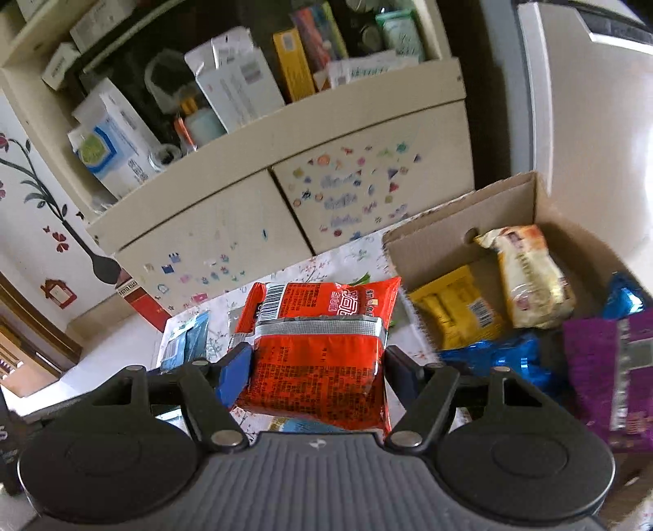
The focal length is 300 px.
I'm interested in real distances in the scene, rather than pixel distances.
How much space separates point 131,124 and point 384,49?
1.123 ft

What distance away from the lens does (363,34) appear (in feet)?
0.982

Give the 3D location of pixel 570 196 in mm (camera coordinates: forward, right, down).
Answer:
(300, 349, -114)

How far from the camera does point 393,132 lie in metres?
0.324

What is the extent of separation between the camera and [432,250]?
0.892 feet

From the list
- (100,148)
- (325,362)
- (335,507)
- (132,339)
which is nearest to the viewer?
(335,507)

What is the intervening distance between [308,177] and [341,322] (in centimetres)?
25.8

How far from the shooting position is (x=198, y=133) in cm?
31.0

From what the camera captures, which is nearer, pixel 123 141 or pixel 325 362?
pixel 325 362

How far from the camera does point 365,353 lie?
122 mm

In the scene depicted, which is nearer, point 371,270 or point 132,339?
point 371,270

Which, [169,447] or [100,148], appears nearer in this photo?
[169,447]

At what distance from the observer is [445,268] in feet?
0.947

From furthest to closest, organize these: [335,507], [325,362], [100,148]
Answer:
[100,148], [325,362], [335,507]

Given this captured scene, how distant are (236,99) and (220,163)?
77 mm

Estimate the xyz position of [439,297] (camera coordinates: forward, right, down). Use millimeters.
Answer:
(257, 109, 17)

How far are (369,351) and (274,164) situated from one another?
10.80 inches

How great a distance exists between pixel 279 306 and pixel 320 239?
0.274 meters

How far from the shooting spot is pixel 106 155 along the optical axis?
0.963ft

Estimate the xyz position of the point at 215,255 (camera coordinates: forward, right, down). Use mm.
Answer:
(399, -141, -32)

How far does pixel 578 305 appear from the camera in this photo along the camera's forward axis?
208mm

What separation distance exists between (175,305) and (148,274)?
0.072 metres

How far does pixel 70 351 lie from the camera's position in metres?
0.997
